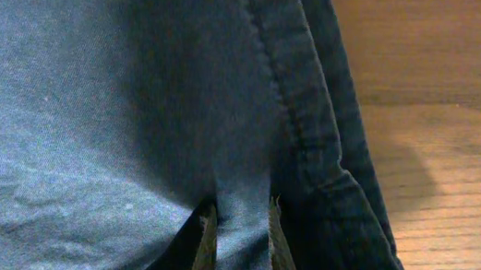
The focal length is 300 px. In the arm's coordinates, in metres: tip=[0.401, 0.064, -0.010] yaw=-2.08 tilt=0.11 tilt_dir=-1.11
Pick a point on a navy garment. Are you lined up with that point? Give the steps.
Navy garment: pixel (152, 98)
Going straight down, the gripper lands at: (240, 220)
Offset right in the picture ≈ -0.024 m
Offset up in the picture ≈ 0.041 m
Picture right, in the arm's axes = (cos(yaw), sin(yaw)) = (cos(-2.08), sin(-2.08)) = (-0.487, -0.873)
Picture up, in the arm's axes = (-sin(yaw), cos(yaw)) = (0.873, -0.487)
Move = offset right * picture right + offset up * picture up = -0.024 * (-0.487, -0.873) + 0.041 * (0.873, -0.487) = (0.047, 0.001) m
New position = tip + move = (0.401, 0.064) + (0.047, 0.001) = (0.448, 0.065) m
Distance to move = sqrt(0.047^2 + 0.001^2) = 0.047 m
Lined up (within 0.02 m)? 0.047 >= 0.02, so no
